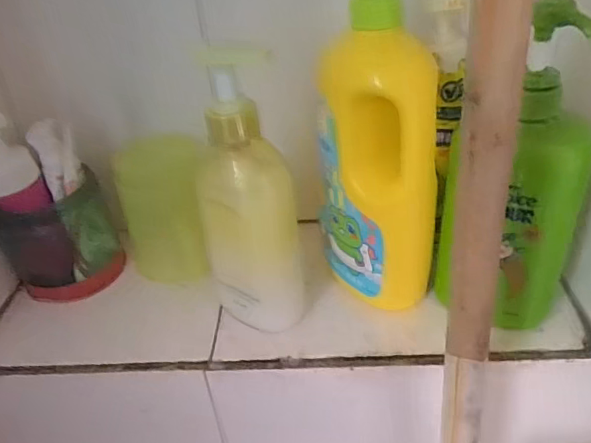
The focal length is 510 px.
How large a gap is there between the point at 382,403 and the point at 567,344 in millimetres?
150

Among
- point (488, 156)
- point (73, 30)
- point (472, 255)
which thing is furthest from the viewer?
point (73, 30)

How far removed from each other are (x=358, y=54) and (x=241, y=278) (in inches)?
7.27

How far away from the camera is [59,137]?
1.409 ft

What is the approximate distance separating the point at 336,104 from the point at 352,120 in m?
0.017

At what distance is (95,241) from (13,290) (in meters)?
0.095

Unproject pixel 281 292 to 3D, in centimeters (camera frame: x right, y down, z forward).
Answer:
(-1.1, 5.6, 40.3)

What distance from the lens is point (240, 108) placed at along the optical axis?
13.17 inches

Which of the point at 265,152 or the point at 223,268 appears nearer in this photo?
the point at 265,152

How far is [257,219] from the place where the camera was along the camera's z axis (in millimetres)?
360

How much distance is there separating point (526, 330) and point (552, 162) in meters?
0.145

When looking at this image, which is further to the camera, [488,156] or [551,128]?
[551,128]

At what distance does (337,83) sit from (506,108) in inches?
5.74

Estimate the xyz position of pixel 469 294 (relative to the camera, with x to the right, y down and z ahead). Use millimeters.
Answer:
(94, 39, 273)

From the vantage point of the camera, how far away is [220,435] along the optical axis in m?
0.445

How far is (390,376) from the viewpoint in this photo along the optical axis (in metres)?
0.394

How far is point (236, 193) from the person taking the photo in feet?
1.155

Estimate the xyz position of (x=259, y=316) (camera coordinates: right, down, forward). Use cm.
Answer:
(-3.0, 7.9, 42.1)

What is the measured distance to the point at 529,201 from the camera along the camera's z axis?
1.088 feet

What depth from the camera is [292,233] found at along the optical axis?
38.2cm

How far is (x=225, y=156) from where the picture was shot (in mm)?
343

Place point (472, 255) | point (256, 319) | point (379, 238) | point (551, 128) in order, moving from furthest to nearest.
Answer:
point (256, 319), point (379, 238), point (551, 128), point (472, 255)

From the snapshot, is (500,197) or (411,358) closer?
(500,197)
